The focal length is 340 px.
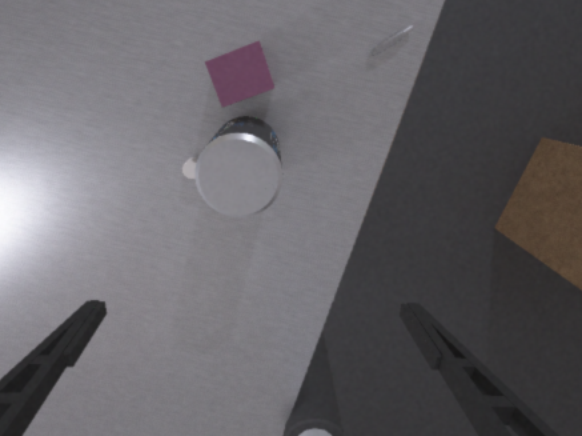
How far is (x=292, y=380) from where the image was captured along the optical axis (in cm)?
52.5

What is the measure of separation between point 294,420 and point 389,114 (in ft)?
1.51

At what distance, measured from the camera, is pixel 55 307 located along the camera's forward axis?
17.75 inches

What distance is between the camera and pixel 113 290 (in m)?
0.44

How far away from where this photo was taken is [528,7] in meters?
1.15

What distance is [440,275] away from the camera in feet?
5.14

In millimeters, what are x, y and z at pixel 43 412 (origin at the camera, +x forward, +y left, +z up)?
(531, 396, -308)

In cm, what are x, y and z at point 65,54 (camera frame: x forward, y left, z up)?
(32.2, 23.6, 17.2)

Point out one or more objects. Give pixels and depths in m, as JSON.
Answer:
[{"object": "cap", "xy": [189, 167], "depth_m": 0.363}, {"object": "can", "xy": [240, 168], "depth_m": 0.274}, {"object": "block", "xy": [240, 74], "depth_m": 0.287}]

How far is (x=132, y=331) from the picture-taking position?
1.555 ft

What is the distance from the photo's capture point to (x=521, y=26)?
3.846 feet

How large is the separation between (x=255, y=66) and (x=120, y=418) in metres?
0.57

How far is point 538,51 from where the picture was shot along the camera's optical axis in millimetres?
1210

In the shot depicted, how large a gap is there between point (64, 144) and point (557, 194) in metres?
1.44
